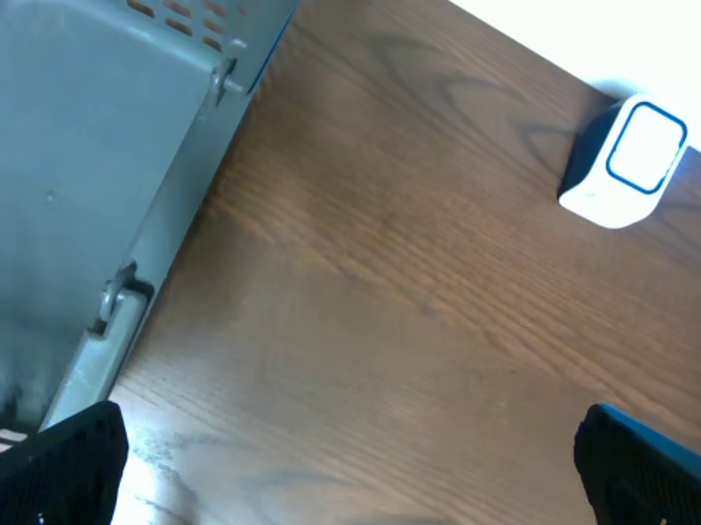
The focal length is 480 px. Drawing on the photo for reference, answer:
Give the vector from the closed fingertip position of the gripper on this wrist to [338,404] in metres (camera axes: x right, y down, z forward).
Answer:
(-0.011, 0.109, 0.381)

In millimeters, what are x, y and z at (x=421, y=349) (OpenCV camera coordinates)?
(75, 92, 504)

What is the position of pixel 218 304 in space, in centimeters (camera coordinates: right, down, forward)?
(-12.9, 4.1, 46.2)

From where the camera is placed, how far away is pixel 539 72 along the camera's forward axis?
0.589 meters

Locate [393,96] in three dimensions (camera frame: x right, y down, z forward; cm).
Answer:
(4.8, -18.8, 53.8)

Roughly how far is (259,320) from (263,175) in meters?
0.148

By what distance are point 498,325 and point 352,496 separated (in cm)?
23.7

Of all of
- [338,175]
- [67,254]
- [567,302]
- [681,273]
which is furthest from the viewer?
[681,273]

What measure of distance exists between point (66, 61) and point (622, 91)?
633 mm

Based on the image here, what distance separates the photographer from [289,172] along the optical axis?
1.631 ft

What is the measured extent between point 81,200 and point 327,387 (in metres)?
0.297

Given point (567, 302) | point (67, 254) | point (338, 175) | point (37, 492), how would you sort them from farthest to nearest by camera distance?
point (567, 302)
point (338, 175)
point (67, 254)
point (37, 492)

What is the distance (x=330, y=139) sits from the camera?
0.513 meters

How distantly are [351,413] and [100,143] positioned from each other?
0.361 meters

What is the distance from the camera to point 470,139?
55.4cm

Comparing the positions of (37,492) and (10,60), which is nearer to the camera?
(37,492)

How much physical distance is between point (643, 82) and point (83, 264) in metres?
0.652

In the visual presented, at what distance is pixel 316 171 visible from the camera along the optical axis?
50.4 cm

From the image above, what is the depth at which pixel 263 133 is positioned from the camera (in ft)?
1.628

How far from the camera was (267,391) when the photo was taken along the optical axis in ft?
1.516

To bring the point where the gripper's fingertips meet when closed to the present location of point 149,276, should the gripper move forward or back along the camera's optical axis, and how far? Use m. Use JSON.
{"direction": "forward", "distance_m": 0.188}

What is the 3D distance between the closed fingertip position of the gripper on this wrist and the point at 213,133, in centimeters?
25.1

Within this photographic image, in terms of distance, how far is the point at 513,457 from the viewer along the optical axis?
1.680 ft

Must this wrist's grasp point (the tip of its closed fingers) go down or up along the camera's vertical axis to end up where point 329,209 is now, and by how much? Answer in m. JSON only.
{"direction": "up", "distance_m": 0.090}

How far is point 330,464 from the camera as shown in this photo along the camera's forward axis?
1.532 feet

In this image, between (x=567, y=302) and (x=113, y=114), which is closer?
(x=113, y=114)
